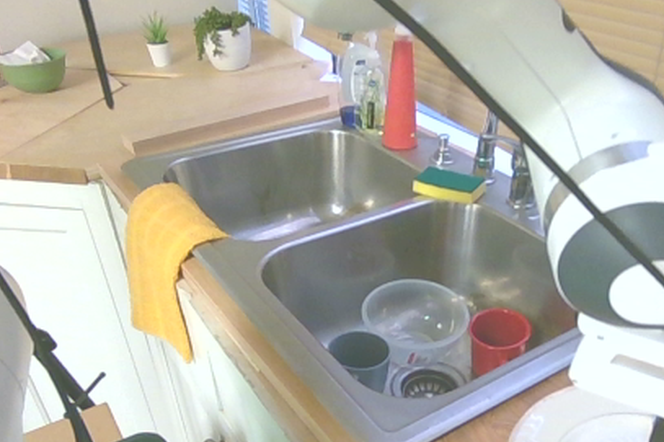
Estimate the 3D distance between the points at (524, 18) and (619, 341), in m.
0.226
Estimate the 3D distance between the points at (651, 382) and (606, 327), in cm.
5.6
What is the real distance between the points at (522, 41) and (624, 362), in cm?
23.7
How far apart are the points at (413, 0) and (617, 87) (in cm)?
17.6
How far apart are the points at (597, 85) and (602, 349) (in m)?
0.185
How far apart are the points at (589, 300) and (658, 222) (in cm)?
5.6
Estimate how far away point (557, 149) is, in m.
0.376
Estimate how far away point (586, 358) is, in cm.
47.6
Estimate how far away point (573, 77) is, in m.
0.382
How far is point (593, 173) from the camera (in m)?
0.335
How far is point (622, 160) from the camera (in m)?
0.330
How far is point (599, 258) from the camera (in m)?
0.321
